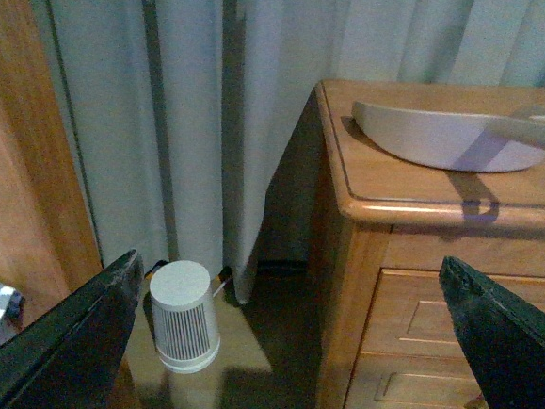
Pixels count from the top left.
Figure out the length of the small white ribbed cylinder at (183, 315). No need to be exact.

233 millimetres

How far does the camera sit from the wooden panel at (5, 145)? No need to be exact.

236 millimetres

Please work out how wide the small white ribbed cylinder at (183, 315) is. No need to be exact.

132 millimetres

